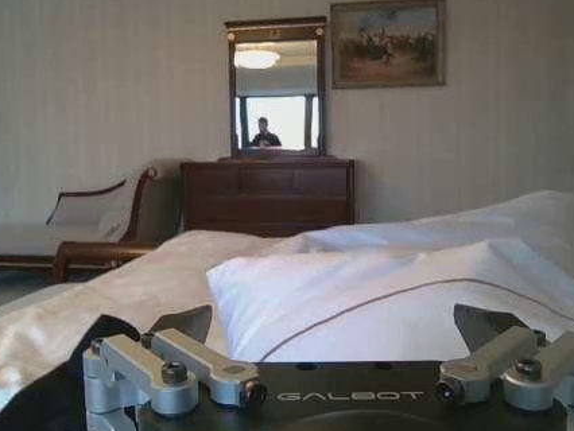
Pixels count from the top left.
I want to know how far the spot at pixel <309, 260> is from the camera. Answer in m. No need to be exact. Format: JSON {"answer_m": 0.61}
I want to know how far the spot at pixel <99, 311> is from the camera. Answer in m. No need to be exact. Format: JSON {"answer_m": 1.04}
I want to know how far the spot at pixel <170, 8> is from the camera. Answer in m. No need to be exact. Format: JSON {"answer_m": 3.89}
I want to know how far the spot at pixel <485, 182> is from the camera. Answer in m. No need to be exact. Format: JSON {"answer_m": 3.64}
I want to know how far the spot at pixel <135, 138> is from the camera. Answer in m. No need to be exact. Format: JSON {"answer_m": 4.06}
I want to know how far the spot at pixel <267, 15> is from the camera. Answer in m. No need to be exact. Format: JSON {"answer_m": 3.77}
